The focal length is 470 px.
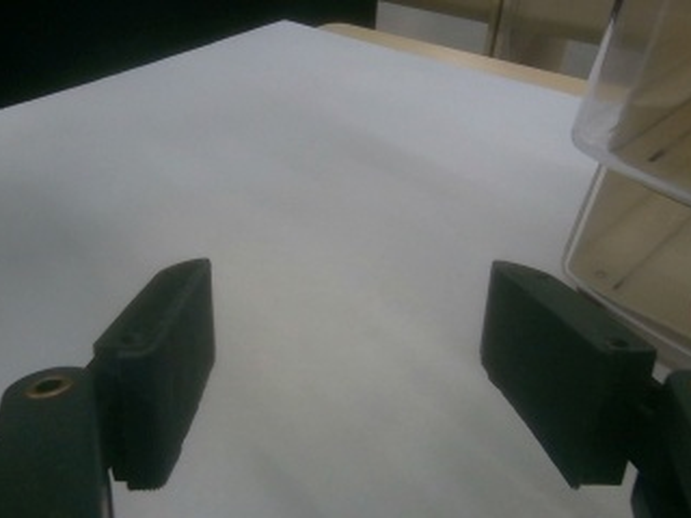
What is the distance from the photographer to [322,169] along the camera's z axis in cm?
35.0

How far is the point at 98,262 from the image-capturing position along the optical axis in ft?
0.90

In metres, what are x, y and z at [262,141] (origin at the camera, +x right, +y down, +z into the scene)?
(-0.069, -0.097, 0.381)

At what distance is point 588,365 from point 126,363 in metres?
0.07

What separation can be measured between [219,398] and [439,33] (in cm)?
165.7

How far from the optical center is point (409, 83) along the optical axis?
46.5 centimetres

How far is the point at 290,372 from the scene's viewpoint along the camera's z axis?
219 millimetres

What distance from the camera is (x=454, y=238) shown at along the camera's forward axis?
292 millimetres

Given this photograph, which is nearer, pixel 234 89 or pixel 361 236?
pixel 361 236

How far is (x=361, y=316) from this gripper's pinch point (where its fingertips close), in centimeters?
13.4

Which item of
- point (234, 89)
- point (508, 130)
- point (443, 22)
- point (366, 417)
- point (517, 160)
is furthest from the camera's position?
point (443, 22)

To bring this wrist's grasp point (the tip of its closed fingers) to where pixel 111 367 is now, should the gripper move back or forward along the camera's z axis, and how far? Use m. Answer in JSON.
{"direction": "back", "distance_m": 0.047}

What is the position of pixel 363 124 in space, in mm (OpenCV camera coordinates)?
(15, -115, 401)

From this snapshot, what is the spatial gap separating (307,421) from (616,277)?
0.510ft

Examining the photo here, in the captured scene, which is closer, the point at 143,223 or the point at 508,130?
the point at 143,223

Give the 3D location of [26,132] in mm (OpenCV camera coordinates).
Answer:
(-284, -113, 393)

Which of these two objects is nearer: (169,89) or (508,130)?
(508,130)

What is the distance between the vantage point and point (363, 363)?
0.735ft

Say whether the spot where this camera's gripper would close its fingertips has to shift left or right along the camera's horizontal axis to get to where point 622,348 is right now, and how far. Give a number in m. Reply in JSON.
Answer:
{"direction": "right", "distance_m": 0.041}

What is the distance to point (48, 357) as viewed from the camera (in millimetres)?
222

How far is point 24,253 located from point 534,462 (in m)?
0.30

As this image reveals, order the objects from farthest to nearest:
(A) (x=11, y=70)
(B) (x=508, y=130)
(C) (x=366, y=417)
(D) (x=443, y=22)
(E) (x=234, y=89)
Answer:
1. (D) (x=443, y=22)
2. (A) (x=11, y=70)
3. (E) (x=234, y=89)
4. (B) (x=508, y=130)
5. (C) (x=366, y=417)

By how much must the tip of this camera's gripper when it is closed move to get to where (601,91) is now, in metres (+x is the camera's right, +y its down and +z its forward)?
(0.076, -0.056, 0.032)

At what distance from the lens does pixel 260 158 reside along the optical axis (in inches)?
14.19

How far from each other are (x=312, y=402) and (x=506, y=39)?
1.48 metres

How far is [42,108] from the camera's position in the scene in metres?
0.43

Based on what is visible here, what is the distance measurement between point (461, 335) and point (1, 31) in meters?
0.61
